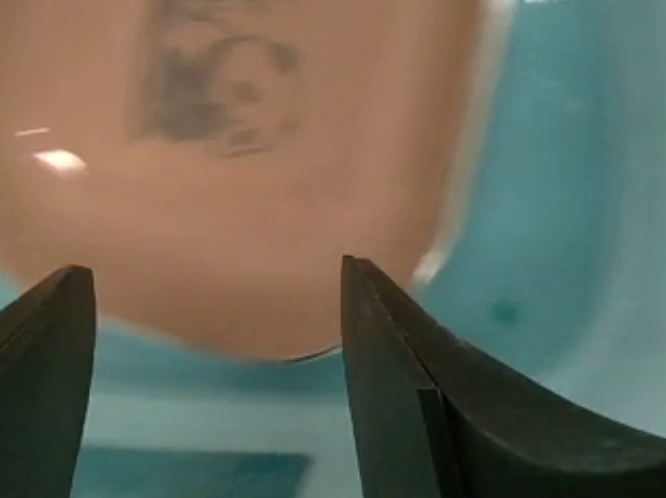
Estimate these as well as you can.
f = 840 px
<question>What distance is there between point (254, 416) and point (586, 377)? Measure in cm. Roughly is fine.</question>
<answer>11 cm</answer>
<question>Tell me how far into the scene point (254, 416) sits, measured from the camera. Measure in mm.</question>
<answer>287 mm</answer>
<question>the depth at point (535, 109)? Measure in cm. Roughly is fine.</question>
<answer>26 cm</answer>
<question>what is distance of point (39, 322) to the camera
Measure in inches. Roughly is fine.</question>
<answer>4 in</answer>
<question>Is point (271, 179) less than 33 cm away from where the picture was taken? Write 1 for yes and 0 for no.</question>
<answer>1</answer>
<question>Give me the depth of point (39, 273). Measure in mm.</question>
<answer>228 mm</answer>
